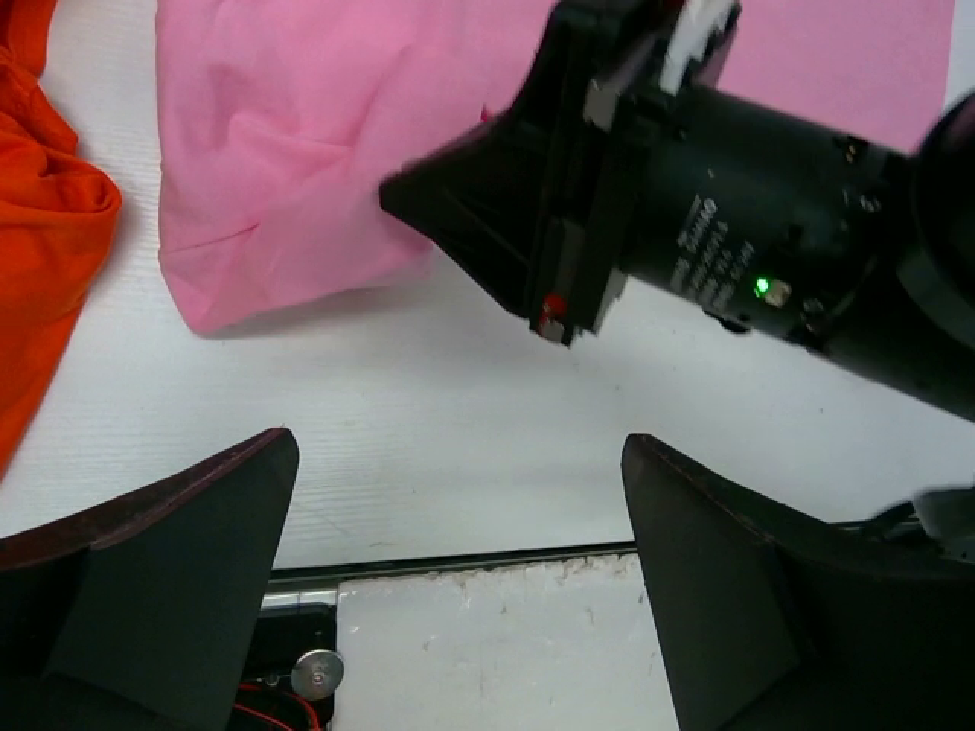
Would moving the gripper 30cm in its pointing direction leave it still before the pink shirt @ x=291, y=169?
Nope
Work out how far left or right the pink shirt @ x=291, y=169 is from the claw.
0.097m to the left
